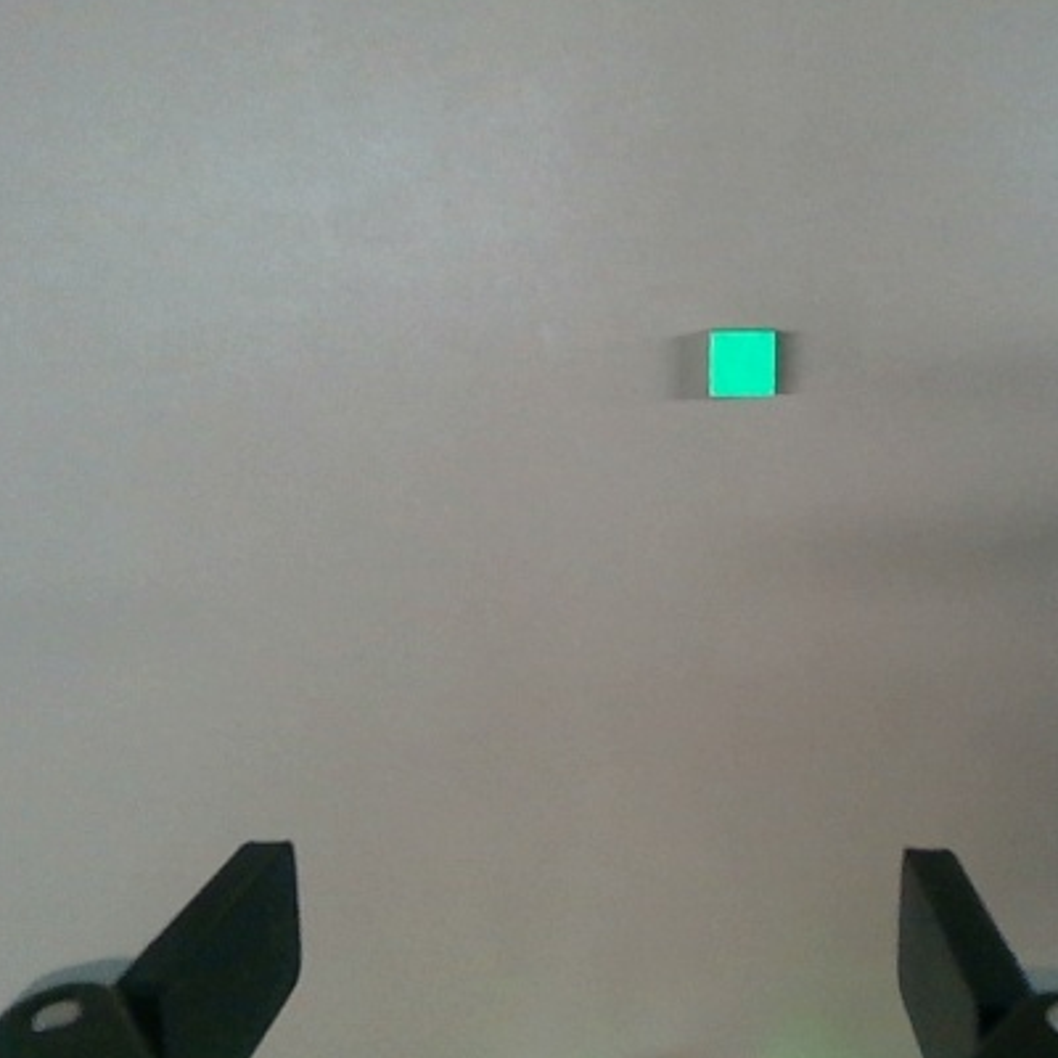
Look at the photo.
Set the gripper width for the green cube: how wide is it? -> about 3.6 cm
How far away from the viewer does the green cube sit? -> about 55.2 cm
